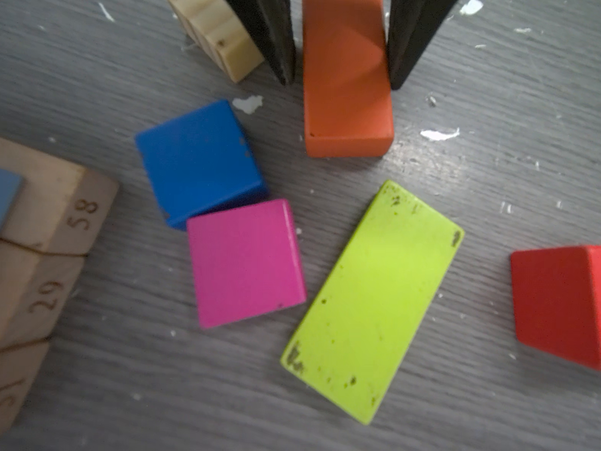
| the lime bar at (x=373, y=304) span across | 1.2 inches. |
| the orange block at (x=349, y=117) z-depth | 3.2 inches. |
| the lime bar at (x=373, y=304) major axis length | 2.4 inches. |
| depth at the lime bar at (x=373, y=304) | 3.0 inches. |
